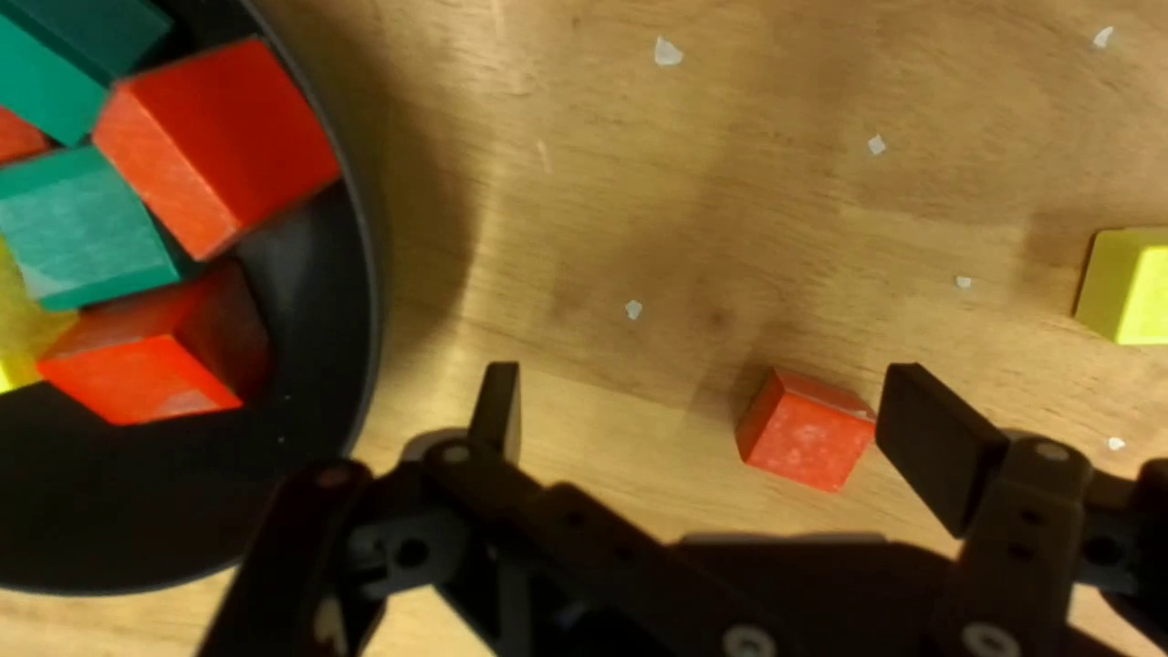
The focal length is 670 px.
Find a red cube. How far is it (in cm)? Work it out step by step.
Location: (808, 432)
Edge pixels: (747, 409), (863, 451)
Size in the image = sqrt((863 - 747)^2 + (451 - 409)^2) = 123 px
Physical size ≈ 3.5 cm
Depth = focal length * physical size / size in the image = 670 * 3.5 / 123 = 19.1 cm
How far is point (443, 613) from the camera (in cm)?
25.3
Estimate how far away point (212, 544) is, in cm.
16.8
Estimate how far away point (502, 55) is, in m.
0.176
